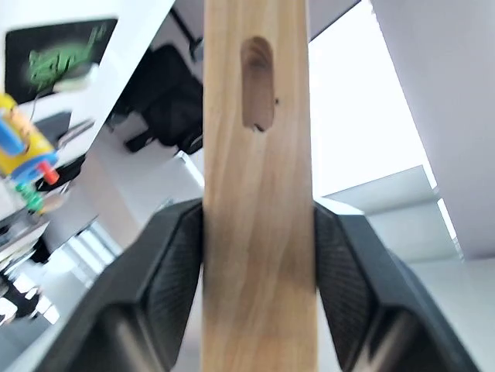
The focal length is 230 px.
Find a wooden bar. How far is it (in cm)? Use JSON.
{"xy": [260, 288], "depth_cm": 8.1}
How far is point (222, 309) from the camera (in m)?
0.08
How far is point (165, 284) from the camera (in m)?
0.06
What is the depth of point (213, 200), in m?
0.08
